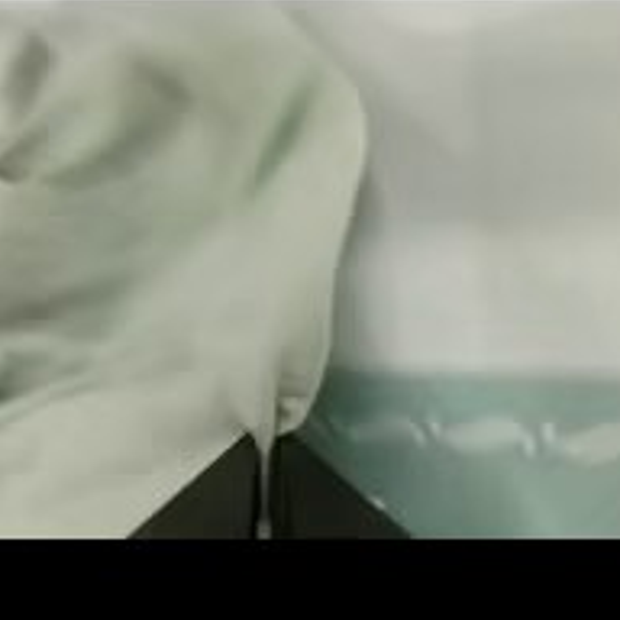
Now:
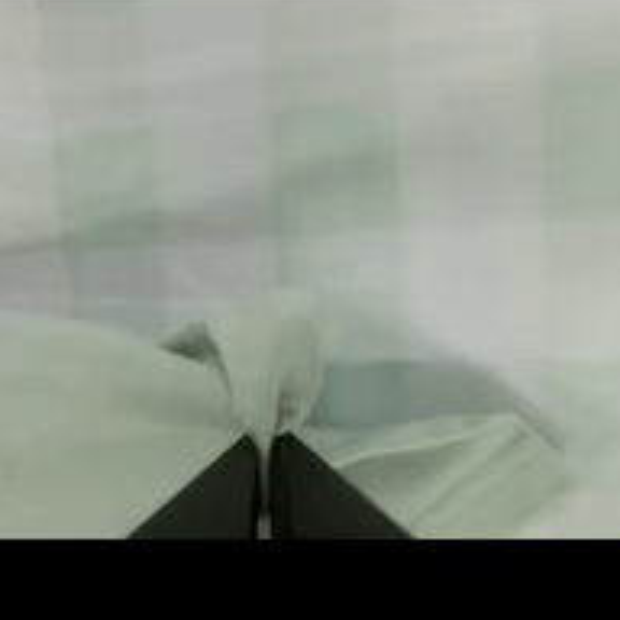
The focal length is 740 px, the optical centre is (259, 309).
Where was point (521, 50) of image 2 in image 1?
out of view
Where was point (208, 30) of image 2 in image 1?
out of view
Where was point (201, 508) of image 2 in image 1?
on the gripper
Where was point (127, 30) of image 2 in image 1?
out of view
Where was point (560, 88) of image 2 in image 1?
out of view
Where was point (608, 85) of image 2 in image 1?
out of view
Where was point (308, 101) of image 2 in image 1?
out of view
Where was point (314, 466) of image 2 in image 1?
on the gripper
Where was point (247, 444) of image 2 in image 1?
on the gripper
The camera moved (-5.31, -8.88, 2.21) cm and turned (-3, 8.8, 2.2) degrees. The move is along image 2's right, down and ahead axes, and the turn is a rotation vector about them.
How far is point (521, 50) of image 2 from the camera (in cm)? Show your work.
Same point in image 1: out of view, so can't triangulate
Depth ≈ 20.1 cm
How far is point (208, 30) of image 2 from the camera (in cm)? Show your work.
Same point in image 1: out of view, so can't triangulate
Depth ≈ 22.4 cm
